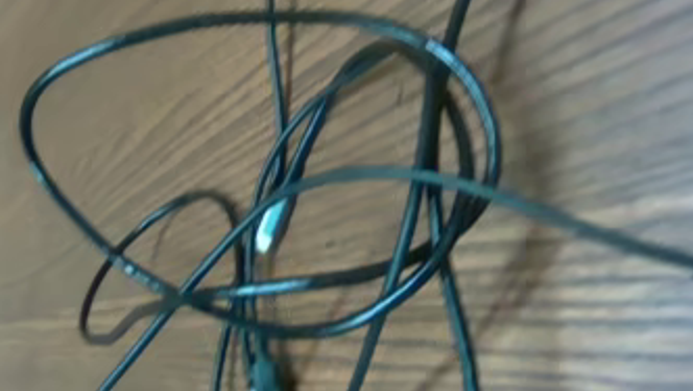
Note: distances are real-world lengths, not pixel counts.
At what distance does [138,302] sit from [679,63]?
1.055 feet

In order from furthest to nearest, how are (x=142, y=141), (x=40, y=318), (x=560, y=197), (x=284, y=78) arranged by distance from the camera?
(x=40, y=318), (x=142, y=141), (x=284, y=78), (x=560, y=197)

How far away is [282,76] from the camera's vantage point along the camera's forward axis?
34.5 cm

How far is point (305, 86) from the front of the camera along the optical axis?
0.33 metres

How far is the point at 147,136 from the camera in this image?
0.44 metres

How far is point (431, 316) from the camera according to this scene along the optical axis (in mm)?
257

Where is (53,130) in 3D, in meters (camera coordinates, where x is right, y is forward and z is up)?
(-0.258, 0.568, 0.057)

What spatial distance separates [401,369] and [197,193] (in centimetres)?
17.5

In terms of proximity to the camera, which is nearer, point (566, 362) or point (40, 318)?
point (566, 362)

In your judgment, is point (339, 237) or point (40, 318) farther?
point (40, 318)

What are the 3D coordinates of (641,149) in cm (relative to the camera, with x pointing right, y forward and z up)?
(8.6, 21.4, 1.4)

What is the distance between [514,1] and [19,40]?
59.9cm

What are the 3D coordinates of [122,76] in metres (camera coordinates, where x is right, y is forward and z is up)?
(-0.166, 0.484, 0.088)

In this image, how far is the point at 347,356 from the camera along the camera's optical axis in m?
0.28

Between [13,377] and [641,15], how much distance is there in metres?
0.54

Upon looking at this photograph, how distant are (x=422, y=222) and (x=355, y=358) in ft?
0.21

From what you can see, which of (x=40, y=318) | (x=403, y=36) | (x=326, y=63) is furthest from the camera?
(x=40, y=318)

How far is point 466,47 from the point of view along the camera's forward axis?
26.6 cm

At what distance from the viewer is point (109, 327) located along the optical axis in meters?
0.44

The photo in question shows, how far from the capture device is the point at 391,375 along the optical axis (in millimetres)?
266

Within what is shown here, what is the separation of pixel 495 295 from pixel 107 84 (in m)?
0.37

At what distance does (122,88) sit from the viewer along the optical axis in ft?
1.58

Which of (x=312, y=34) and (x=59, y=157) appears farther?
(x=59, y=157)
